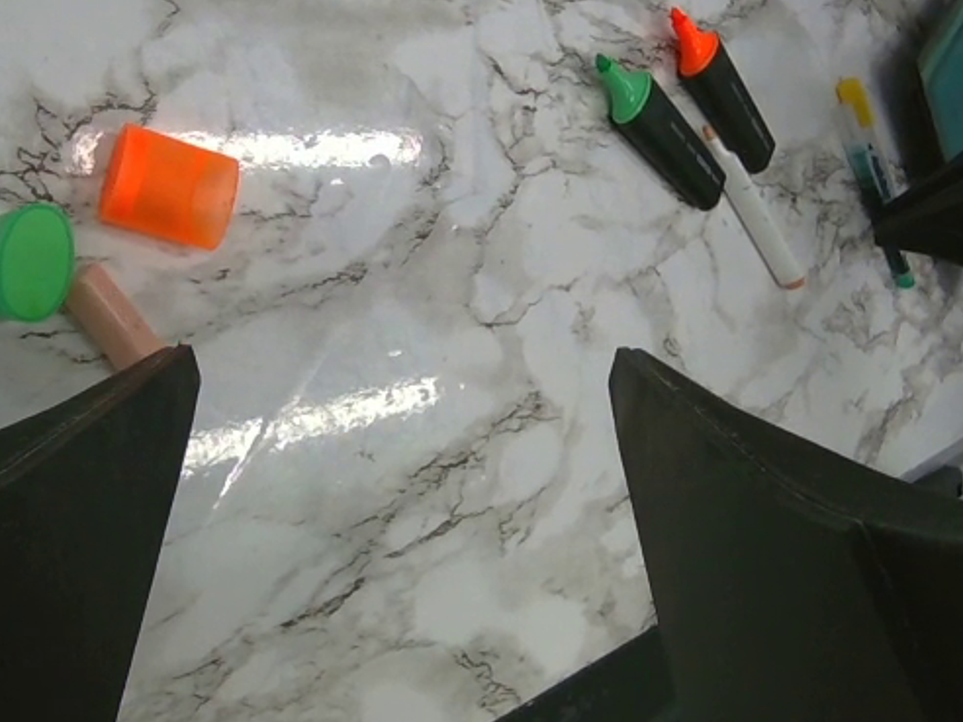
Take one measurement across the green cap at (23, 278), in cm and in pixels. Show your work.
Actual span ≈ 2.4 cm
Endpoints: (23, 208), (23, 319)
Span in pixels = 319 − 208 = 111 px
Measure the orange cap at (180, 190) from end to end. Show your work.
Actual span ≈ 3.2 cm
Endpoints: (107, 170), (232, 205)
Span in pixels = √((232 − 107)² + (205 − 170)²) = 130 px
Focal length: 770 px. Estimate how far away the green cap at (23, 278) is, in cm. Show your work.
Distance = focal length × actual span / span in pixels = 770 × 2.4 / 111 = 16.6 cm
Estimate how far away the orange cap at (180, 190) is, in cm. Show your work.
Distance = focal length × actual span / span in pixels = 770 × 3.2 / 130 = 19.0 cm
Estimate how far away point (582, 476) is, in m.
0.314
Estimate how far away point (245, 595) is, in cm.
22.3
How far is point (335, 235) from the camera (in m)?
0.244
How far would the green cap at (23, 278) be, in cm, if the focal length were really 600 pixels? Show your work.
Distance = focal length × actual span / span in pixels = 600 × 2.4 / 111 = 13.0 cm
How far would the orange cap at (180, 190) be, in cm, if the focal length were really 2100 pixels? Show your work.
Distance = focal length × actual span / span in pixels = 2100 × 3.2 / 130 = 51.7 cm
